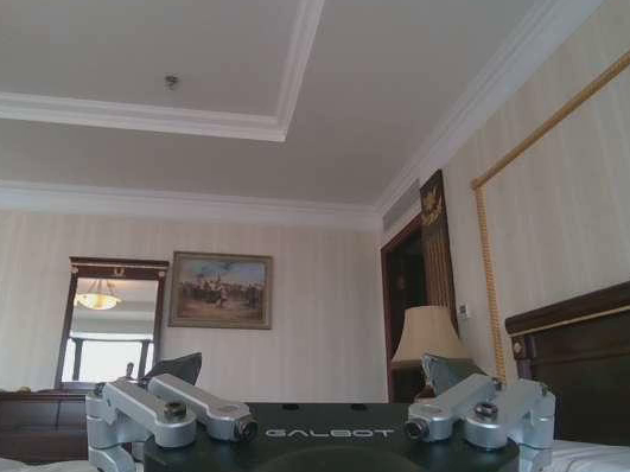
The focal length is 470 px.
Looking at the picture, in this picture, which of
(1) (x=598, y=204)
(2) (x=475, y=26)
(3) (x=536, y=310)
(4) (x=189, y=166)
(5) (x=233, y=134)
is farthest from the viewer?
(4) (x=189, y=166)

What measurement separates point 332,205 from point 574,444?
2.78 m

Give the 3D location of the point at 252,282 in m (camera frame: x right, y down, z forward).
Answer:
(-0.501, 0.376, 3.684)

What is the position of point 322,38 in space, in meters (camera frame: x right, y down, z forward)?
(0.033, -0.950, 2.278)

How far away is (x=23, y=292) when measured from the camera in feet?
10.81

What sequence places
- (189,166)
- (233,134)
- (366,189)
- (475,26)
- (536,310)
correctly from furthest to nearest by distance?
(366,189) > (189,166) > (233,134) > (475,26) > (536,310)

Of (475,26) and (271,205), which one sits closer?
(475,26)

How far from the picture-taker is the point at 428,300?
301.9 cm

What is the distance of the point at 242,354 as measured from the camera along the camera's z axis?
3482 mm

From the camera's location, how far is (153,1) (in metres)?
2.16

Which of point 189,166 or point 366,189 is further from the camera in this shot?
point 366,189

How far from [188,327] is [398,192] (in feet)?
6.30

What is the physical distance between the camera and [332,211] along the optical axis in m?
4.06

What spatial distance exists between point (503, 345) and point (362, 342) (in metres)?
1.60

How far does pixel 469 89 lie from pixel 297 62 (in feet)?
3.17

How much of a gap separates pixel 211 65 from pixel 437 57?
120.1 centimetres

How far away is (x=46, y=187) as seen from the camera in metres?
3.54

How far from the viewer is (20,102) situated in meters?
2.74

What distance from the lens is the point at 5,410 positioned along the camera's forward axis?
2.62 meters

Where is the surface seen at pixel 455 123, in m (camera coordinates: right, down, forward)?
(0.841, -0.674, 2.872)

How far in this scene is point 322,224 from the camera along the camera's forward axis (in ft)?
13.12

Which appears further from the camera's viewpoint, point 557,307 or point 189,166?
point 189,166

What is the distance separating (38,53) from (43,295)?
176.0cm
